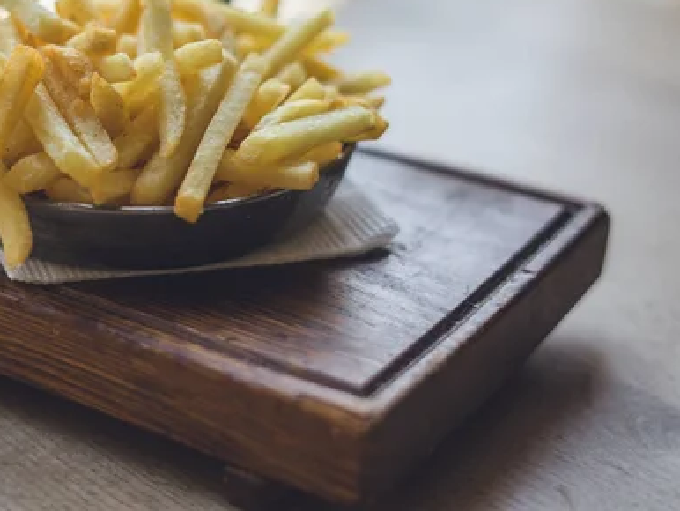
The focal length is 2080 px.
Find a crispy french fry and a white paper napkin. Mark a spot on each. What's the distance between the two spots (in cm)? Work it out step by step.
Crispy french fry: at (217, 138), depth: about 78.2 cm
White paper napkin: at (303, 245), depth: about 84.3 cm
Difference across the image: about 5.6 cm
Depth difference = 84.3 - 78.2 = 6.1 cm
Distance = sqrt(difference across the image^2 + depth difference^2) = sqrt(5.6^2 + 6.1^2) = 8.3 cm
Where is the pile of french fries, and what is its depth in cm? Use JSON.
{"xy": [125, 101], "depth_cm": 79.7}
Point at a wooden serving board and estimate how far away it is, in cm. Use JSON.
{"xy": [231, 333], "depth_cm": 77.9}
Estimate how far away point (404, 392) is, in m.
0.74
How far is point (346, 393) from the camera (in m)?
0.74
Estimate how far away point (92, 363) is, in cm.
78.9
